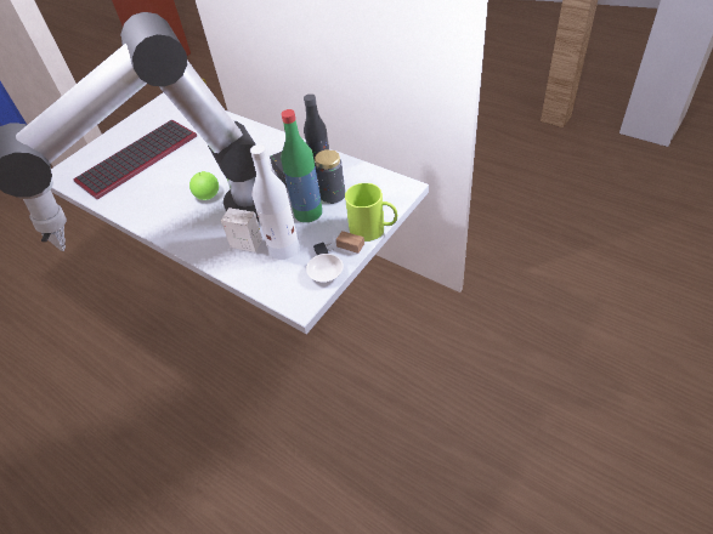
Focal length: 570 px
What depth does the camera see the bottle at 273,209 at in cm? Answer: 125 cm.
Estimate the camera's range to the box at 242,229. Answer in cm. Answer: 135 cm.
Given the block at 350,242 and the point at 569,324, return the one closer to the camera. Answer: The block at 350,242.
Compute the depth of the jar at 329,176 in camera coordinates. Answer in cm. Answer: 141 cm.
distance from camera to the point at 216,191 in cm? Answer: 152 cm.
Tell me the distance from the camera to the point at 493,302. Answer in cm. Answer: 210 cm.
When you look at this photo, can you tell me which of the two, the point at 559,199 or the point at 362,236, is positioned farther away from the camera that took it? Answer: The point at 559,199.
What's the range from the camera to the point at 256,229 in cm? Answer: 138 cm.
